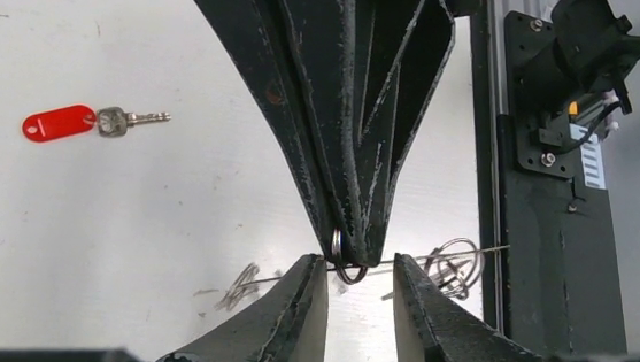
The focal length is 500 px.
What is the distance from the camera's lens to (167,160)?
15.76 inches

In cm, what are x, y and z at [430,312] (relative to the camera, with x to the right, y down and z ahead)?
(2.1, 2.5, 9.4)

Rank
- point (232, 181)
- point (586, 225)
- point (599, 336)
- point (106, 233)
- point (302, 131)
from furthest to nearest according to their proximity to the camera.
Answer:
point (586, 225) > point (599, 336) > point (232, 181) > point (106, 233) > point (302, 131)

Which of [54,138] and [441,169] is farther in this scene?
[441,169]

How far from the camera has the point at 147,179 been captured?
39.1 centimetres

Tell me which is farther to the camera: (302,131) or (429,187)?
(429,187)

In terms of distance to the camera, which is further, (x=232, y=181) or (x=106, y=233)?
(x=232, y=181)

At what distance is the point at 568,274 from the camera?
45.1 centimetres

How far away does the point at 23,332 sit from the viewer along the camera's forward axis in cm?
33.5

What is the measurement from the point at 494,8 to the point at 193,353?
0.573 meters

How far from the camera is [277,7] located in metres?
0.118

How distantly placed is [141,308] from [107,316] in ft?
0.072

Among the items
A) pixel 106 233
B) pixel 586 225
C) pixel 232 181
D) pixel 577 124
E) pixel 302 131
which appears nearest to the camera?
pixel 302 131

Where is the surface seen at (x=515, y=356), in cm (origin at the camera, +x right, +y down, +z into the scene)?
(2.9, 2.6, 7.1)

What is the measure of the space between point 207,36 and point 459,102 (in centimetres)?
24.5

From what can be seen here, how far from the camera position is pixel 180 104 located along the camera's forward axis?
1.377 ft

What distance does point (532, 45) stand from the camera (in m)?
0.538

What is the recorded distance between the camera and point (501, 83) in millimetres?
521

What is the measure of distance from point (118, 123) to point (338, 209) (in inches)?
12.29

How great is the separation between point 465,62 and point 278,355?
1.614 feet

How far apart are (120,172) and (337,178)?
298mm

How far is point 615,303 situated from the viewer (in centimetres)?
45.3

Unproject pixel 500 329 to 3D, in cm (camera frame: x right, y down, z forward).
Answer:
(16.0, 13.1, 42.3)
